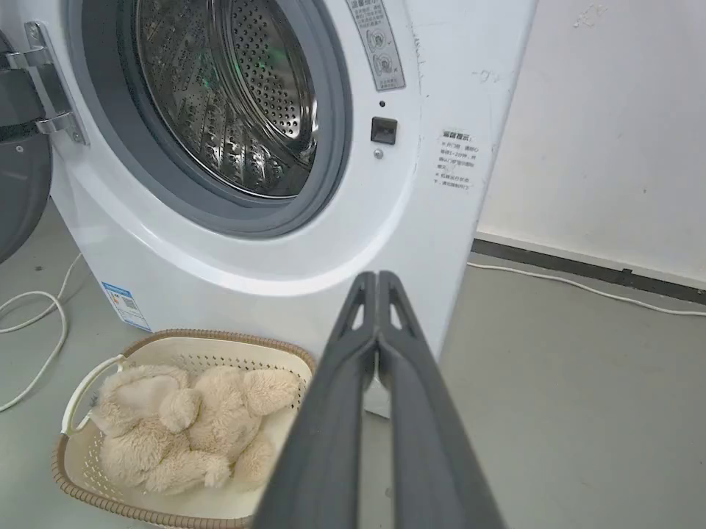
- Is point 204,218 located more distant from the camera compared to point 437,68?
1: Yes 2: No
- 1
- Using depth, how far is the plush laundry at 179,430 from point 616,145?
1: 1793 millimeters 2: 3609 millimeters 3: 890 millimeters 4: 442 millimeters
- 3
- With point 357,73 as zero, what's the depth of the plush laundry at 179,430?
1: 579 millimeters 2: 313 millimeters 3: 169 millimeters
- 3
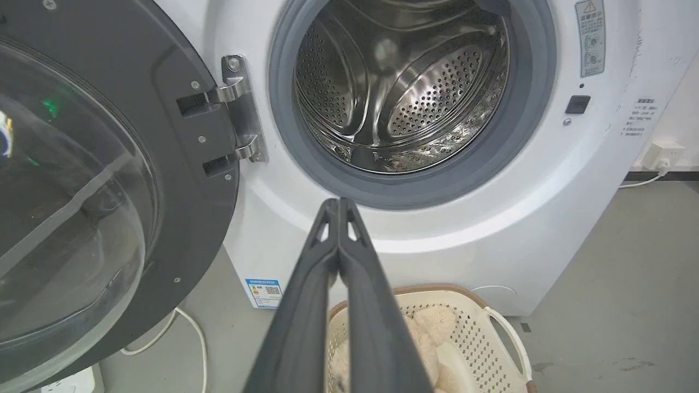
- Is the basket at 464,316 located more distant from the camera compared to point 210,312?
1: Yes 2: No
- 2
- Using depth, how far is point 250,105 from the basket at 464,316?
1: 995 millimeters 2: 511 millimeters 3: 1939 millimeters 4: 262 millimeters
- 2
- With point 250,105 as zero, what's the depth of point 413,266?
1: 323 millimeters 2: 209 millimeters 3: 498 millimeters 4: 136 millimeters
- 4
